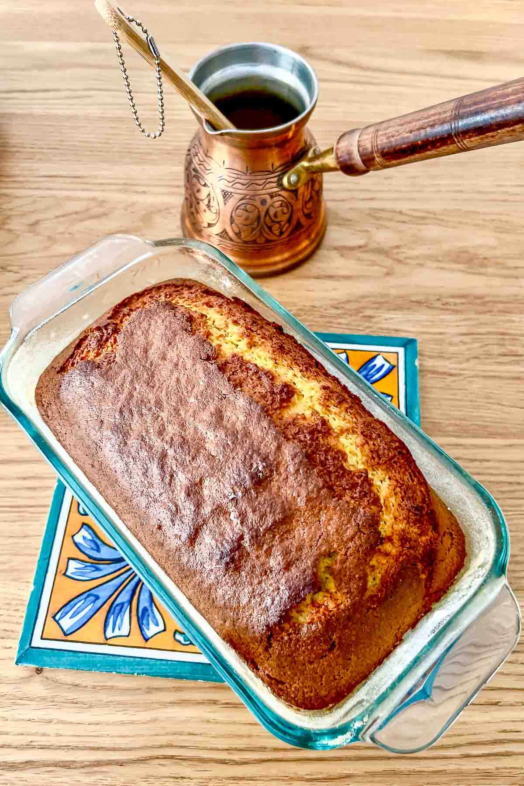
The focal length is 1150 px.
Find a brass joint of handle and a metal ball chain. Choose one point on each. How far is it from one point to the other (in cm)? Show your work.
Brass joint of handle: at (309, 167), depth ~ 65.8 cm
Metal ball chain: at (127, 82), depth ~ 62.7 cm
Offset in the image plane ~ 10.8 cm
Depth offset = 65.8 - 62.7 = 3.1 cm
Distance = sqrt(offset in the image plane**2 + depth offset**2) = sqrt(10.8**2 + 3.1**2) = 11.2 cm
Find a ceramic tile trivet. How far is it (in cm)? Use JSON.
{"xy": [117, 597], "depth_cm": 62.3}
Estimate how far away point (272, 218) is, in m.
0.68
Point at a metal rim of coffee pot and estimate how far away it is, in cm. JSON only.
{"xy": [258, 74], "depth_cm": 66.6}
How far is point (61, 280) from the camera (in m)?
0.63
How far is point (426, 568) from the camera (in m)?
0.56
